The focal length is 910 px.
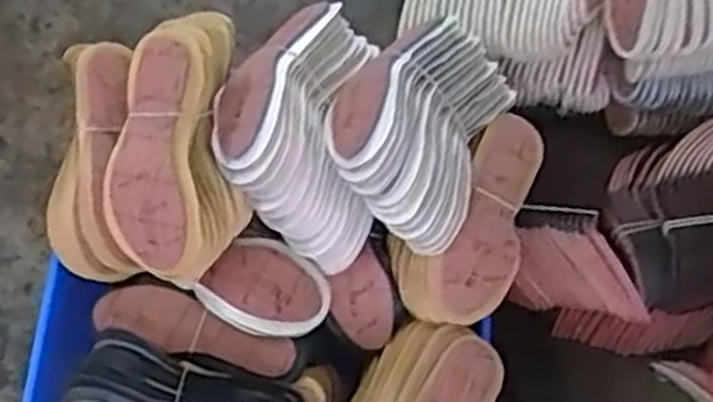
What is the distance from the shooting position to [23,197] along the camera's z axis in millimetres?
1286

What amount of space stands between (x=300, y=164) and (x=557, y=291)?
378 mm

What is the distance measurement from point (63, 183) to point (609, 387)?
734 millimetres

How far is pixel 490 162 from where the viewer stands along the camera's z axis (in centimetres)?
104.8

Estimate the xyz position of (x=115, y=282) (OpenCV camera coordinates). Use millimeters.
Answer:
(-279, 94, 1040)

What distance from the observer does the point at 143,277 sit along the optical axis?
1.038 metres

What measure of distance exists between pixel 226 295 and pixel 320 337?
5.64 inches

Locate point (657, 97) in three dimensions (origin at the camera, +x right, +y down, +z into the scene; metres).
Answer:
(0.397, -0.137, 1.214)

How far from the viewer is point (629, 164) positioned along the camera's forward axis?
122.0 cm

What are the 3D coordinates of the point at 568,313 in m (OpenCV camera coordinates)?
(0.270, 0.143, 1.166)

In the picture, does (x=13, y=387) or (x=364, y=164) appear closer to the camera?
(x=364, y=164)

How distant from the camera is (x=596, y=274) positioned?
3.688 feet

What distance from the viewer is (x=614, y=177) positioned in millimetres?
1203

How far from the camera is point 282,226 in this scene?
40.12 inches

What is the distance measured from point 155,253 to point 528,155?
44.1 cm

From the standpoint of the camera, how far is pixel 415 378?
40.10 inches

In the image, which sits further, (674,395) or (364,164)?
(674,395)

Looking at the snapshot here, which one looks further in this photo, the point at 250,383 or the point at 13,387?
the point at 13,387

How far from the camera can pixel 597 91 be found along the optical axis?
1.224 meters

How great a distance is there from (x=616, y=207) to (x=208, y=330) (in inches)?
21.14

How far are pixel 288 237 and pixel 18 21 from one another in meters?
0.711
